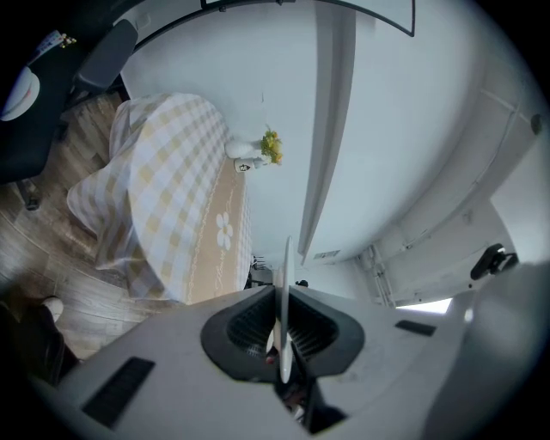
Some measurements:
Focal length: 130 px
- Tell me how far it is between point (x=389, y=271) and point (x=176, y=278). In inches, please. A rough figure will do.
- It's about 125 in.
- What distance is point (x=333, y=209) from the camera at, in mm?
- It's about 1370 mm away.
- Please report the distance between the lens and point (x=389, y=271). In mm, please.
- Depth: 2011 mm.
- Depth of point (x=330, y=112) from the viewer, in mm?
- Approximately 716 mm.
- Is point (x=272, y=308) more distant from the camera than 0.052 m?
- Yep
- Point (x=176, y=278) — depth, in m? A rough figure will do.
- Somewhere near 0.25 m.
